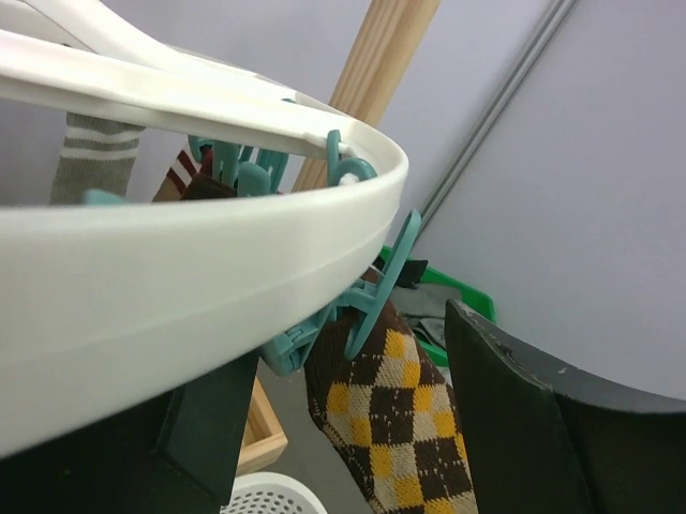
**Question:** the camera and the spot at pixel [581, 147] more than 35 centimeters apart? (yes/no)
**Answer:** Yes

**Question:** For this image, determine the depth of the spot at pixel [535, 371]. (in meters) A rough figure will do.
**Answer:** 0.08 meters

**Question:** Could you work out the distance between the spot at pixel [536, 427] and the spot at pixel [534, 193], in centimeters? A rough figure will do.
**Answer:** 85 centimeters

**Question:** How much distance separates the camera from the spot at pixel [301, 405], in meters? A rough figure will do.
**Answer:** 0.62 meters

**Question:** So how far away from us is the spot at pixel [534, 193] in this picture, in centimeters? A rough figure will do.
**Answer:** 84 centimeters

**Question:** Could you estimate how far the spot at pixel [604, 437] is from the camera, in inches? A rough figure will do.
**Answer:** 2 inches

